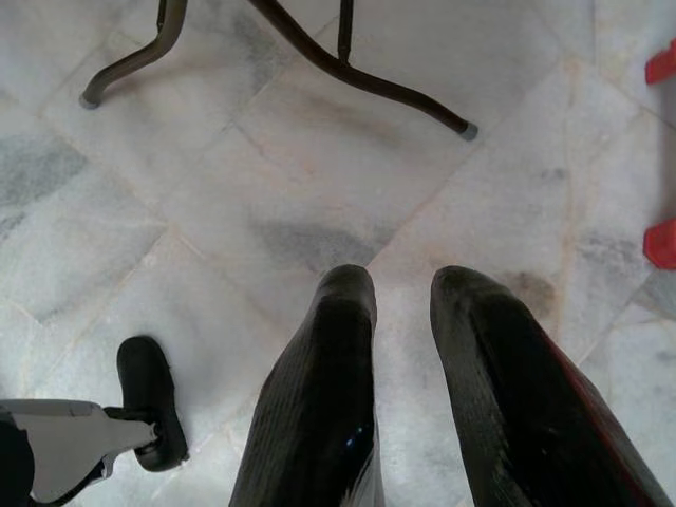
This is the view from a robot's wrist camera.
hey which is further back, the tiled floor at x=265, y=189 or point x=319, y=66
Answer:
That's the tiled floor at x=265, y=189.
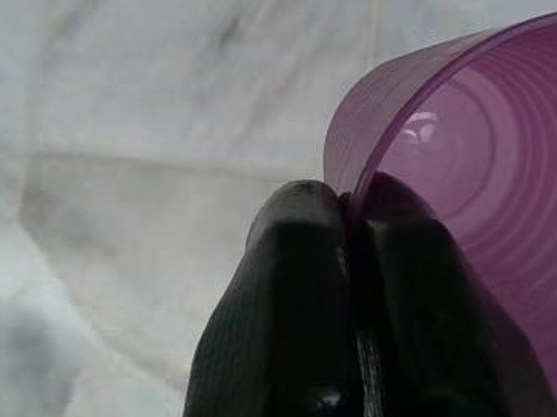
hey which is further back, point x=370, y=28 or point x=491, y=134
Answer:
That's point x=370, y=28.
